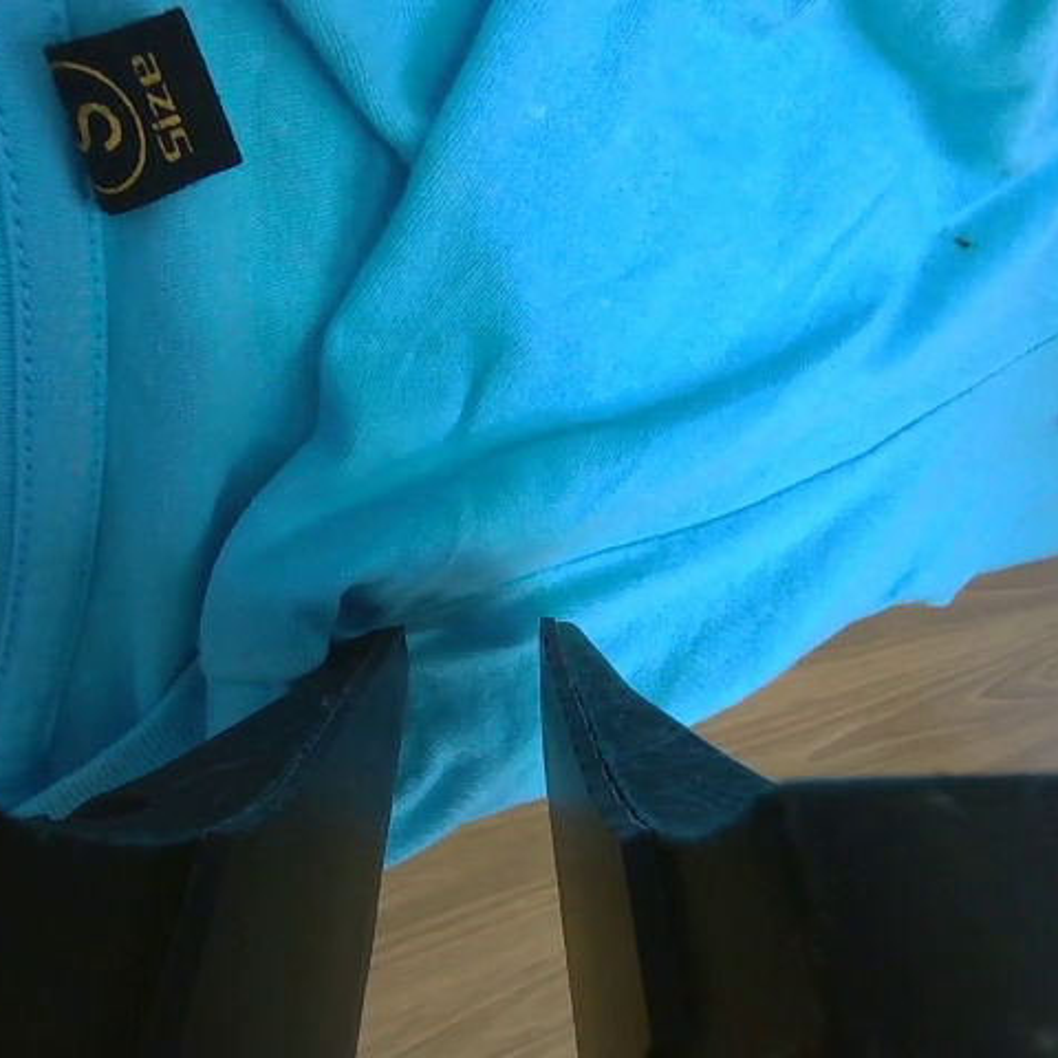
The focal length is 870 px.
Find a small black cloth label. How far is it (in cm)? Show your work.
Position in the image: (135, 89)
Opposite edges: (75, 133), (212, 84)
Span in pixels = √((212 - 75)² + (133 - 84)²) = 145 px
Physical span ≈ 1.5 cm
Distance = focal length · physical span / span in pixels = 870 · 1.5 / 145 = 9.0 cm
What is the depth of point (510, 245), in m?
0.119
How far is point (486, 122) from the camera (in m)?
0.110
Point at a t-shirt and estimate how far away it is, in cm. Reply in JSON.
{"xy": [699, 331], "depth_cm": 14.5}
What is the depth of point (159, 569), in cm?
11.7
